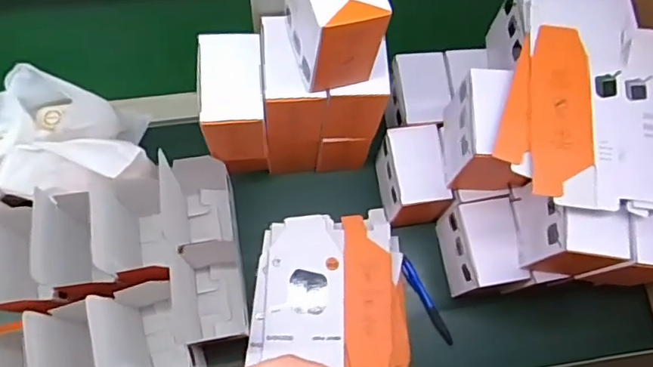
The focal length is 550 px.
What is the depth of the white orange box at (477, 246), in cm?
68.0
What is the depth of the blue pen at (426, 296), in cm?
70.3
